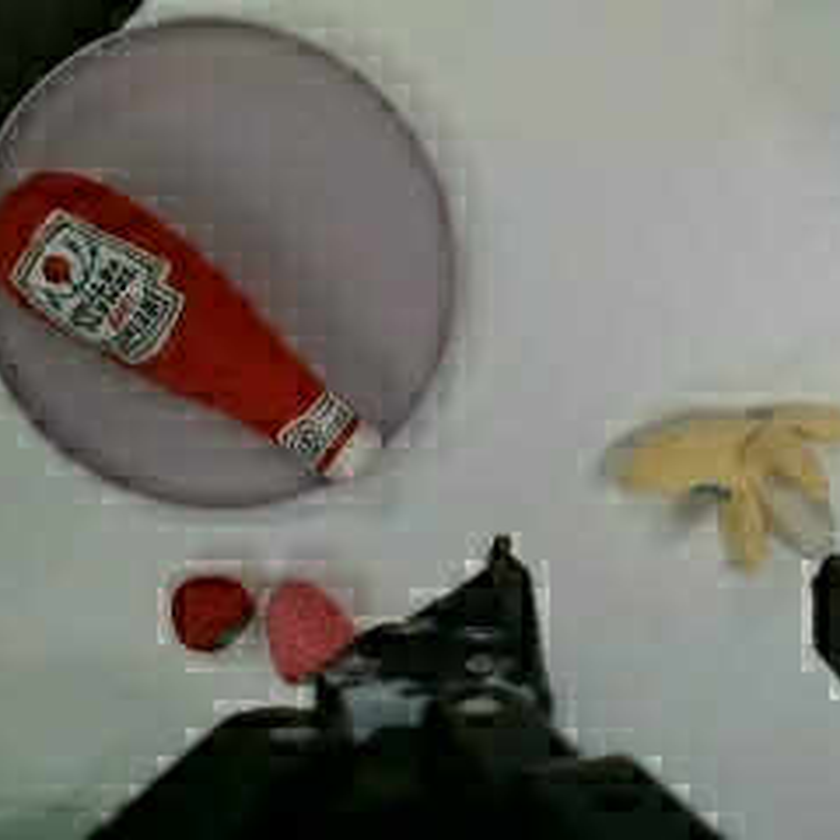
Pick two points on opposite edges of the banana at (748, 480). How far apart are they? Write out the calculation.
Real span: about 7.7 cm
Edges: (740, 417), (760, 560)
Span in the image = sqrt((760 - 740)^2 + (560 - 417)^2) = 144 px
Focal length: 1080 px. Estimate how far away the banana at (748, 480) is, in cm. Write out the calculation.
Depth = focal length * real span / span in the image = 1080 * 7.7 / 144 = 57.8 cm
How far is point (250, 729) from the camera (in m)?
0.102
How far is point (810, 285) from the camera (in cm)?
58.9
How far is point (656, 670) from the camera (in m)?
0.577
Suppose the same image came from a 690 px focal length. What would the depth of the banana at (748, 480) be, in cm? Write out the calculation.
Depth = focal length * real span / span in the image = 690 * 7.7 / 144 = 36.9 cm
